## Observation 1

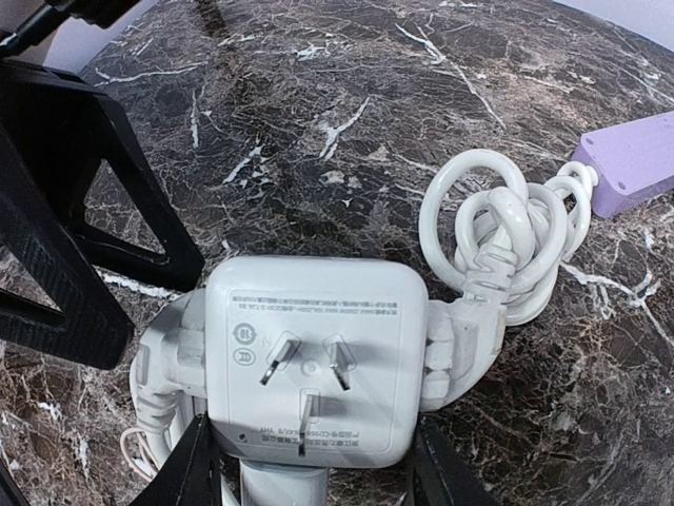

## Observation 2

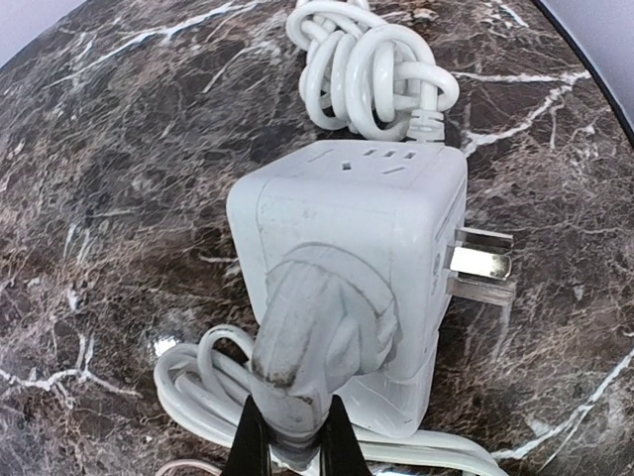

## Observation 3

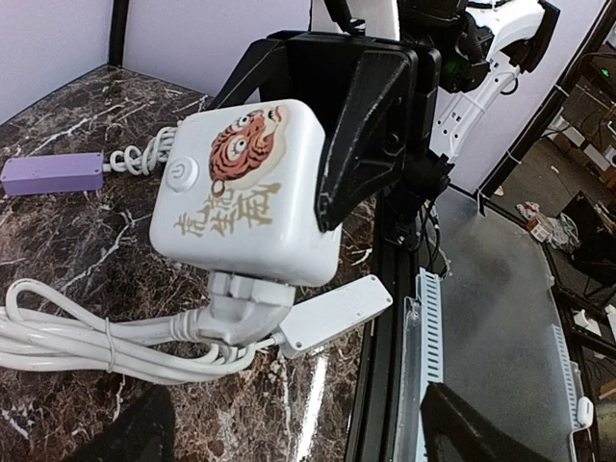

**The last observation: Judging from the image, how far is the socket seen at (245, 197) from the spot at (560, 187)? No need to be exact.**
Straight line: 550 centimeters.

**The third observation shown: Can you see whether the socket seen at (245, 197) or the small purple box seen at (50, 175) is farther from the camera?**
The small purple box, by depth.

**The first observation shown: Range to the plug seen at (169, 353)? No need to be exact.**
10 centimeters.

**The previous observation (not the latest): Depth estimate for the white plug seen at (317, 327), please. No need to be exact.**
It's 7 centimeters away.

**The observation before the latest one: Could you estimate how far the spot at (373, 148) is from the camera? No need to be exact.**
About 12 centimeters from the camera.

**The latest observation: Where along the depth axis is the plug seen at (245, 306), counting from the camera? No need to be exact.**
11 centimeters.

